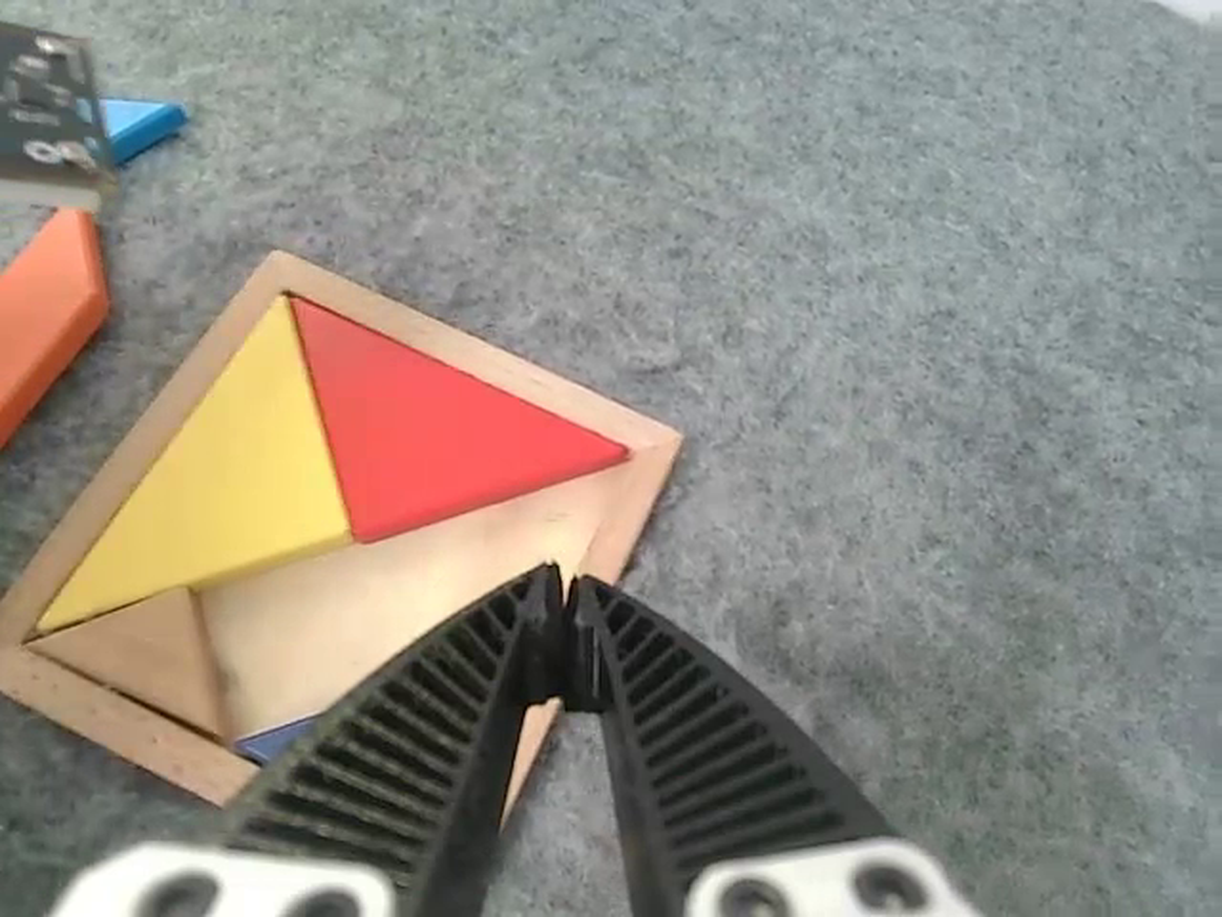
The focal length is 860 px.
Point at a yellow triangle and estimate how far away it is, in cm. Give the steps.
Location: (239, 495)
Opposite edges: (157, 461), (287, 558)
Span in pixels = sqrt((287 - 157)^2 + (558 - 461)^2) = 162 px
Real span: about 4.0 cm
Distance from the camera = focal length * real span / span in pixels = 860 * 4.0 / 162 = 21.2 cm
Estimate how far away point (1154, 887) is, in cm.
19.8
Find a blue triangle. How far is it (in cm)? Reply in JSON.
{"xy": [138, 125], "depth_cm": 24.0}
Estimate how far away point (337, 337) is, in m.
0.221
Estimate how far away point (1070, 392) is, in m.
0.247
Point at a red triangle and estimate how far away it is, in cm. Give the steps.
Location: (430, 444)
Opposite edges: (387, 536), (462, 373)
Span in pixels = sqrt((462 - 387)^2 + (536 - 373)^2) = 179 px
Real span: about 4.5 cm
Distance from the camera = focal length * real span / span in pixels = 860 * 4.5 / 179 = 21.6 cm
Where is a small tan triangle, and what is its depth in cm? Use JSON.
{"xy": [146, 650], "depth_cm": 19.0}
